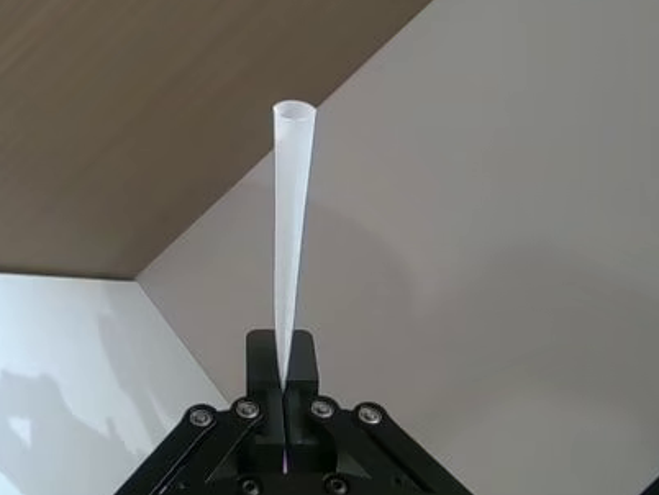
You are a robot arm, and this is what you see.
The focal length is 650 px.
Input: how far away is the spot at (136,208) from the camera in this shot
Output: Around 25.6 inches
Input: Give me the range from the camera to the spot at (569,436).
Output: Around 27.6 inches
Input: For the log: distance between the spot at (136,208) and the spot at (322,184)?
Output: Around 9.0 inches
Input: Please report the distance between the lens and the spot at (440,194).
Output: Around 29.3 inches
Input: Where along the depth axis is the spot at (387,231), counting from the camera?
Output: Around 29.8 inches
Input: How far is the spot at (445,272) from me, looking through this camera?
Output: Around 29.1 inches
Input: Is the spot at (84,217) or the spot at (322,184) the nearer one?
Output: The spot at (84,217)
